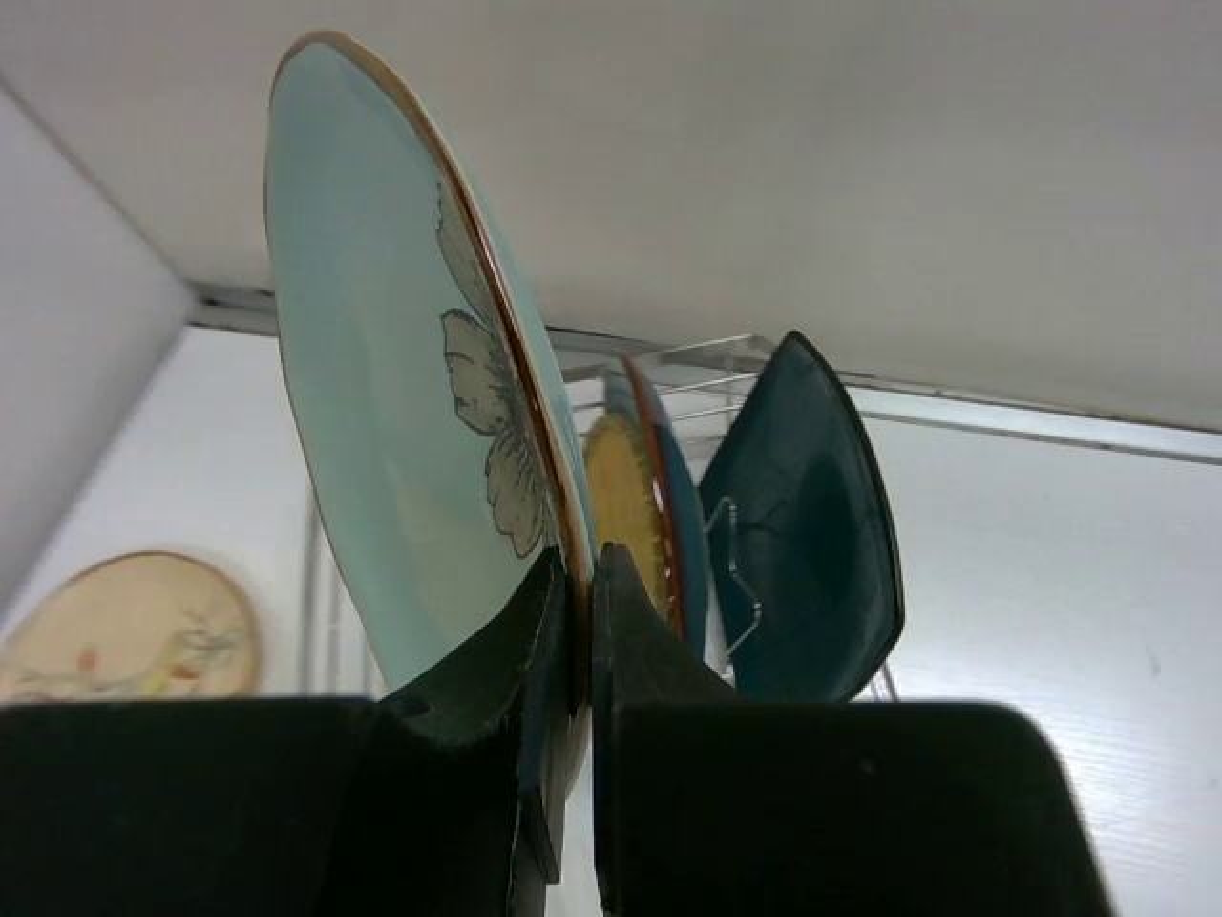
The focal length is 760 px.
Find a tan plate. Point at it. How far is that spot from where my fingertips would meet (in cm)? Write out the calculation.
Where the fingertips would meet: pixel (588, 561), depth ≈ 14.9 cm
Tan plate: pixel (146, 625), depth ≈ 52.4 cm
Ahead = object depth - fingertip depth = 52.4 - 14.9 = 37.5 cm
Right of the fingertips ≈ -32.4 cm
Down from the fingertips ≈ 9.4 cm
Straight-line distance = √(ahead² + right² + down²) = √(37.5² + (-32.4)² + 9.4²) = 50.4 cm
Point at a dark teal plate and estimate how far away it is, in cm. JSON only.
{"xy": [795, 463], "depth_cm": 37.2}
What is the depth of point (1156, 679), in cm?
45.9
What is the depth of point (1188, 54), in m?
0.351
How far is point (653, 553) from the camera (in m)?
0.315
